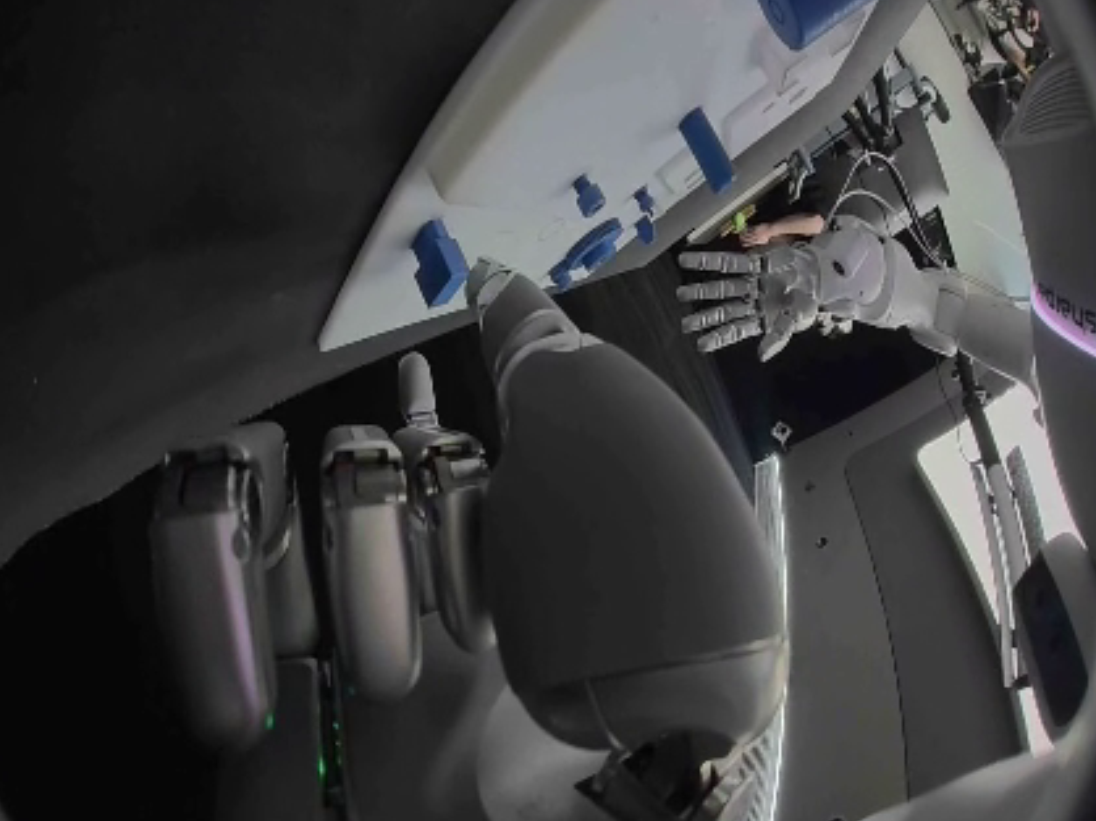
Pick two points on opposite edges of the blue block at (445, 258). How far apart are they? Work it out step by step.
Real size ≈ 2.1 cm
Edge pixels: (417, 271), (461, 252)
Apparent size = √((461 - 417)² + (271 - 252)²) = 48 px
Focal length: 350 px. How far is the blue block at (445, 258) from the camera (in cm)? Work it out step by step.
Distance from the camera = focal length × real size / apparent size = 350 × 2.1 / 48 = 15.3 cm
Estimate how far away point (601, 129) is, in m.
0.126
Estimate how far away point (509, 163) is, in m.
0.114
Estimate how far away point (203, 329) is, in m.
0.105
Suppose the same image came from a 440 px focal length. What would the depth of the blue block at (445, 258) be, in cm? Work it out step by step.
Distance from the camera = focal length × real size / apparent size = 440 × 2.1 / 48 = 19.2 cm
